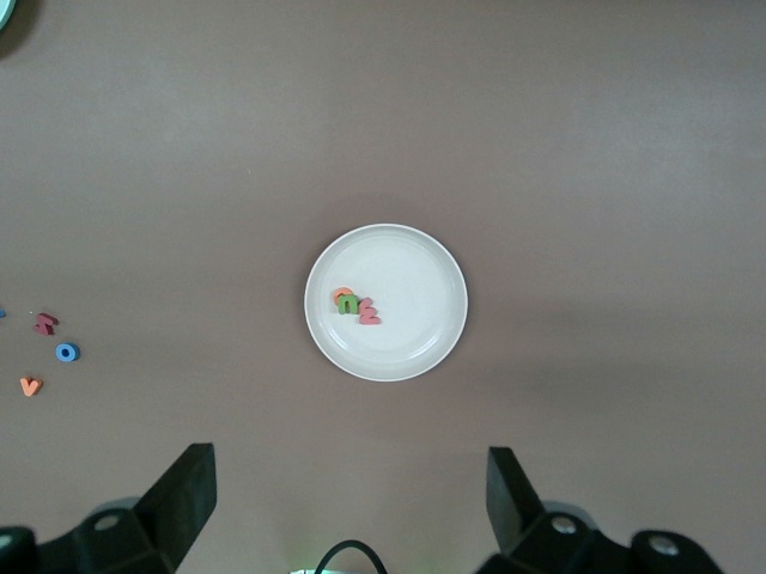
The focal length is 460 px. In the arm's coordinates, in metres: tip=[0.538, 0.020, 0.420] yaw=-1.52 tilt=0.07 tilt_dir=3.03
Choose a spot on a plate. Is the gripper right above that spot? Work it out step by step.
Plate: at (391, 263)
Spot straight below the gripper: (377, 274)
Error right in the image ~ 0.018 m
Error up in the image ~ 0.014 m
Image right, in the arm's axes = (cos(yaw), sin(yaw)) = (cos(-1.52), sin(-1.52)) = (0.051, -0.999)
Image up, in the arm's axes = (-sin(yaw), cos(yaw)) = (0.999, 0.051)
Move = error right * image right + error up * image up = 0.018 * (0.051, -0.999) + 0.014 * (0.999, 0.051) = (0.015, -0.017) m
New position = tip + move = (0.538, 0.020) + (0.015, -0.017) = (0.553, 0.003) m
Length of the move = sqrt(0.015**2 + (-0.017)**2) = 0.023 m
Lined up (within 0.02 m)? 0.023 >= 0.02, so no
